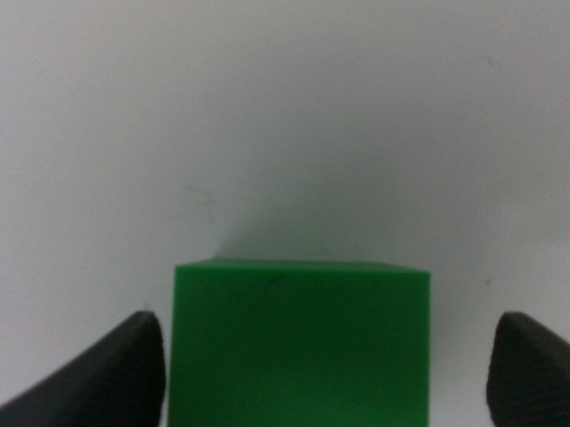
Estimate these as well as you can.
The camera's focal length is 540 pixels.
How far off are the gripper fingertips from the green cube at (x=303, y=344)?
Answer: approx 0.021 m
